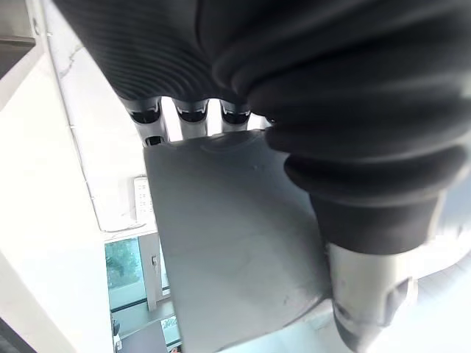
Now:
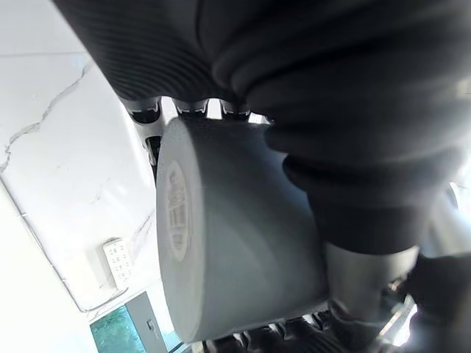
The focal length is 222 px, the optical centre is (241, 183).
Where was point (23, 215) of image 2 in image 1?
[71, 127]
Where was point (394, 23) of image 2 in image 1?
on the gripper
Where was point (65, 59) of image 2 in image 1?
out of view
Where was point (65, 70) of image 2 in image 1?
out of view
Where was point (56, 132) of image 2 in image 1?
hidden
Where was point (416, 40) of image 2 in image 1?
on the gripper
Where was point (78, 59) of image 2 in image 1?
out of view
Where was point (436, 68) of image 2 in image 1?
on the gripper
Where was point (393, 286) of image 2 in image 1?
moved
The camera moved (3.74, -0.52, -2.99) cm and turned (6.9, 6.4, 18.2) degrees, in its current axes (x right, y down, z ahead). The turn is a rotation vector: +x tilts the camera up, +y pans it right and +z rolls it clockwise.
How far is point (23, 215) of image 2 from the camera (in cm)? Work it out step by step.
Same point in image 1: (71, 127)
Lens distortion: small
Without the rotation = (71, 127) rotated by (-6.9, -6.4, -18.2) degrees = (24, 215)
Shift in x = 24 - 23 = 1 px, too small to triangulate
Depth ≈ 59.6 cm
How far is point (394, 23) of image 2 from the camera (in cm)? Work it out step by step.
Same point in image 1: it moves with the camera, so can't triangulate
Depth ≈ 3.9 cm
